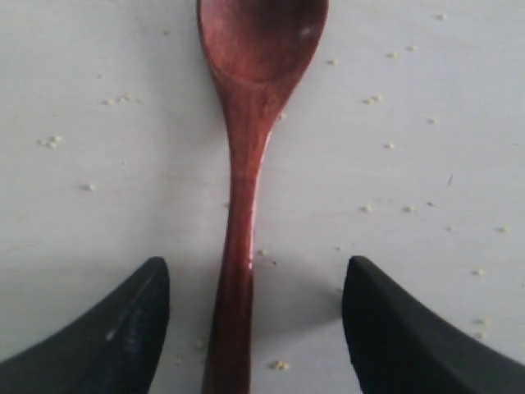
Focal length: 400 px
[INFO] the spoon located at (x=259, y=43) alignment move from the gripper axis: 1 mm to the right / 68 mm up
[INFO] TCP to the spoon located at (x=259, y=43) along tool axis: 26 mm
